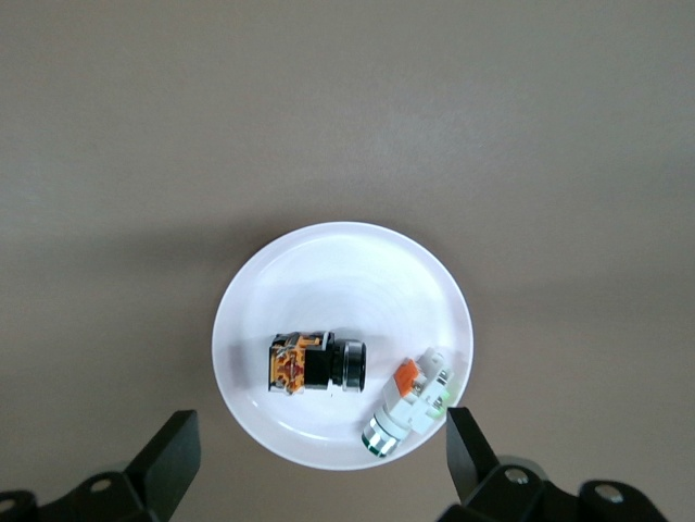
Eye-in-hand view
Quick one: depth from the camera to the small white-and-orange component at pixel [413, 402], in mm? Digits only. 287
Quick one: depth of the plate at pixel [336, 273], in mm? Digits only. 304
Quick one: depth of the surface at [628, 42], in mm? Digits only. 287
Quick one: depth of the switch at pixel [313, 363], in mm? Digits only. 285
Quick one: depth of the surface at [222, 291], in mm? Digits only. 305
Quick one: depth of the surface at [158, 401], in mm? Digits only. 317
